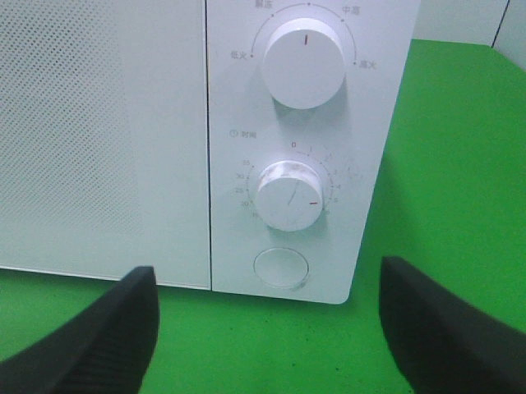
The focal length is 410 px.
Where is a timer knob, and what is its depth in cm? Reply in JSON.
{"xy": [287, 194], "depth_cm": 21.6}
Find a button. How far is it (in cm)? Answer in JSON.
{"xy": [282, 268], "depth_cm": 26.7}
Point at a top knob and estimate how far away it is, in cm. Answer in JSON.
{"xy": [304, 61], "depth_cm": 17.9}
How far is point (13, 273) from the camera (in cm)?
30.8
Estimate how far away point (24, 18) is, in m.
0.197
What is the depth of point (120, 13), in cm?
19.2
